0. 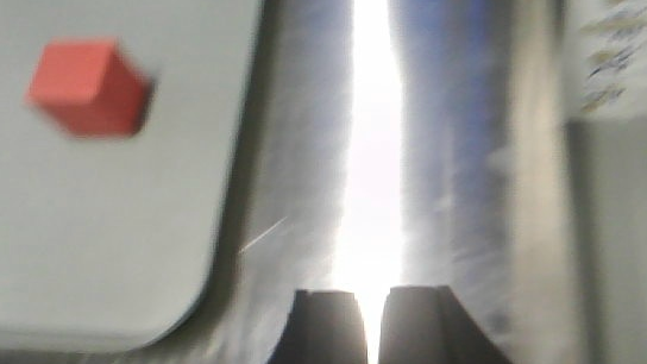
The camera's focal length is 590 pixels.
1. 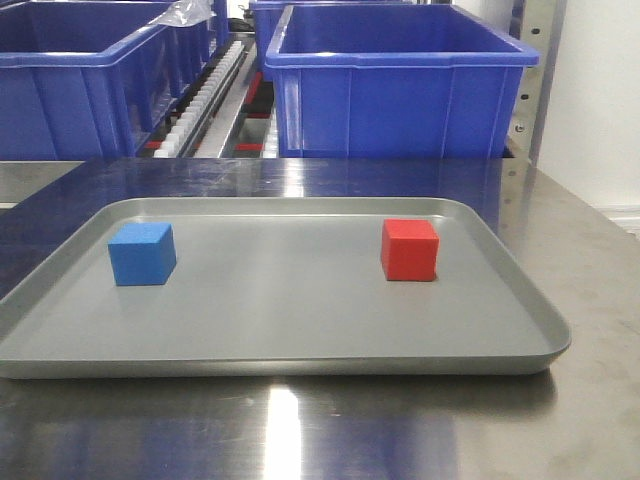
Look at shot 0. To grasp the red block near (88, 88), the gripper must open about 5.8cm.
